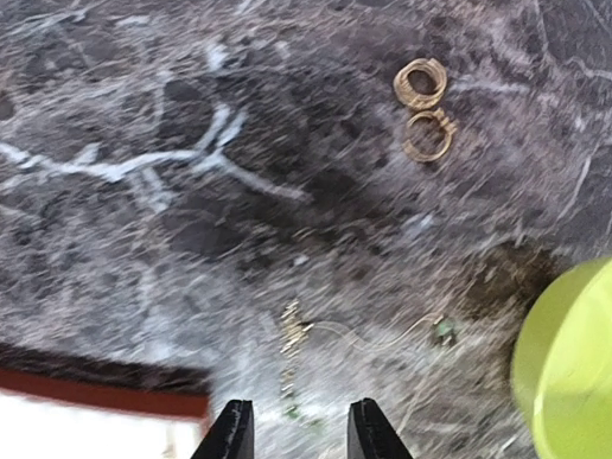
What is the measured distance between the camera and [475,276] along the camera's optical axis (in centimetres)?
18.5

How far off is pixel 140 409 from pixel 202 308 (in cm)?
5.4

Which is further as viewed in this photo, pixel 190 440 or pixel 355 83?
pixel 355 83

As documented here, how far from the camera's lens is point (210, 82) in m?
0.170

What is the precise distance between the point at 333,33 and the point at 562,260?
0.548 feet

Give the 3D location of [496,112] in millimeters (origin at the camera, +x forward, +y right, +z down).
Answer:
(183, 96, -58)

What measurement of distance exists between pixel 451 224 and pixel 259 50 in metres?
0.120

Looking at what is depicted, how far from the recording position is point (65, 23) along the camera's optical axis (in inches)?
6.35

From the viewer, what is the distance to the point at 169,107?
16.9 cm

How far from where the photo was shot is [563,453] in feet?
0.494

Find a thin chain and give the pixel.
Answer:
(289,335)

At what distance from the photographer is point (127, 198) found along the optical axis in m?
0.169

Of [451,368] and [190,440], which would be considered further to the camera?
[451,368]

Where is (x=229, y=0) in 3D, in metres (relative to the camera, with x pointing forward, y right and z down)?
(0.169, -0.036, -0.108)

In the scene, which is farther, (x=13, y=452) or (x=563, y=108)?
(x=563, y=108)

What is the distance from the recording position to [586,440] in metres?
0.159

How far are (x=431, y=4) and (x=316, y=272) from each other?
0.476 feet

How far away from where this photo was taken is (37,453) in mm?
147
